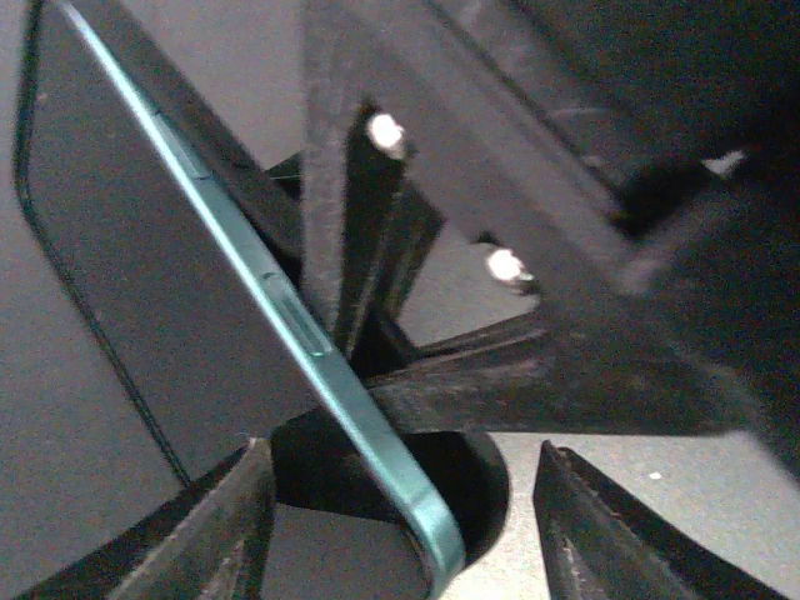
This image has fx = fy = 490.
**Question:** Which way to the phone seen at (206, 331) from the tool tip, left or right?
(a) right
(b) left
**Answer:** b

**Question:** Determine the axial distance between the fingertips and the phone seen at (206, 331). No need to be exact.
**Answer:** 2 centimeters

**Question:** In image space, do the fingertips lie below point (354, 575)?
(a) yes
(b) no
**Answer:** b

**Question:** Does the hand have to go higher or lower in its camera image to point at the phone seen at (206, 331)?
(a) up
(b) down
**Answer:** a

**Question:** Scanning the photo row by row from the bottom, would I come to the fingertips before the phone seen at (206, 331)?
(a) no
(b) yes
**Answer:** b

